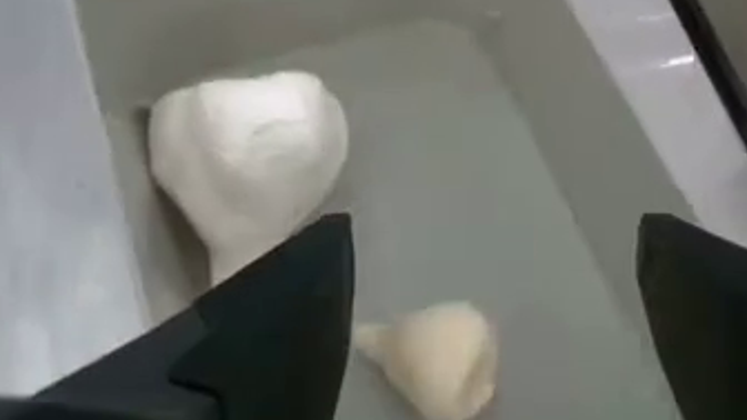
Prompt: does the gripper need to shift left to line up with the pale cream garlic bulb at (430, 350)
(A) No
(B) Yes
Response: B

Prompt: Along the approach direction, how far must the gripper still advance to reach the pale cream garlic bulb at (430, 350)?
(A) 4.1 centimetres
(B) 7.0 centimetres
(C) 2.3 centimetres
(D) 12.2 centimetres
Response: B

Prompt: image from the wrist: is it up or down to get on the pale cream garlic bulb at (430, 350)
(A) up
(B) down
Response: B

